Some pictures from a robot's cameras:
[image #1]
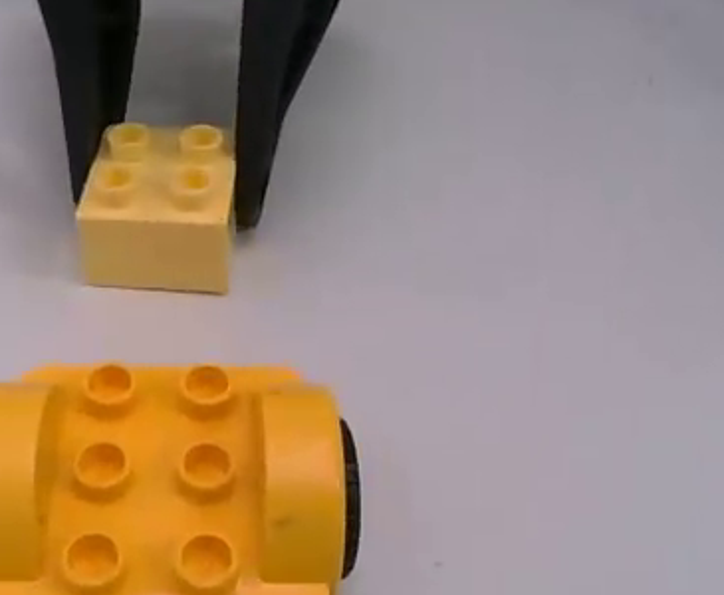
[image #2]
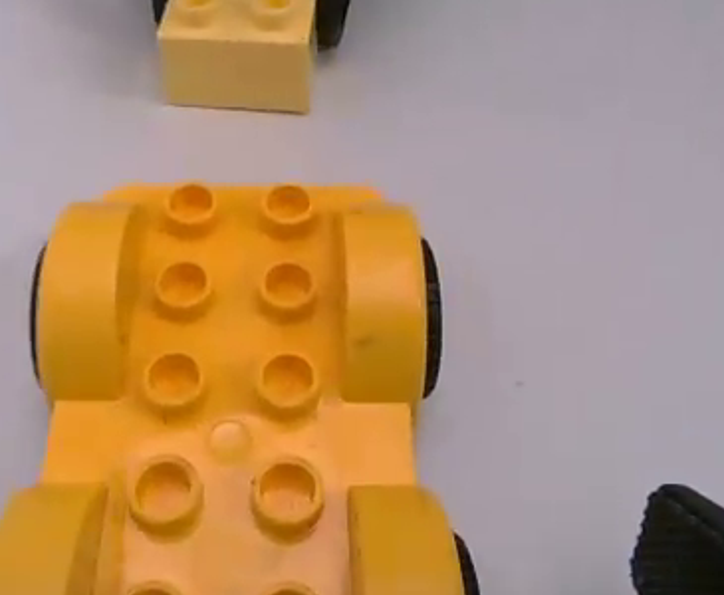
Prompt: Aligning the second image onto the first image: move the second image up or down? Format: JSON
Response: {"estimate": "down"}

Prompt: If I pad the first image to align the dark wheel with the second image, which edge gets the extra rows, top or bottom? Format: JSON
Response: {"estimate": "bottom"}

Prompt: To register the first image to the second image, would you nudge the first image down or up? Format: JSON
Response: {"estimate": "up"}

